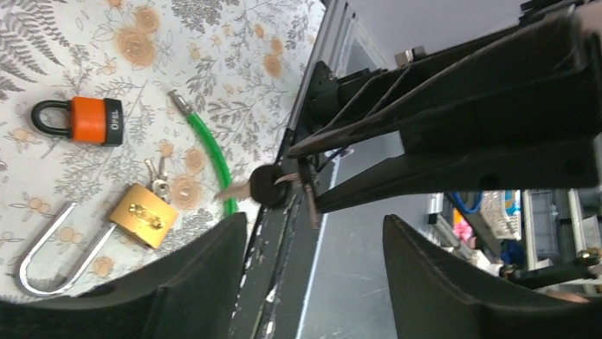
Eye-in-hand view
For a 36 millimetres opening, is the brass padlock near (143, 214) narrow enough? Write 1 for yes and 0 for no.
0
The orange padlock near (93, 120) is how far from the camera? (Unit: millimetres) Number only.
346
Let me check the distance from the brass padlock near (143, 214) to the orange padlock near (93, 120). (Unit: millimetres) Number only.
100
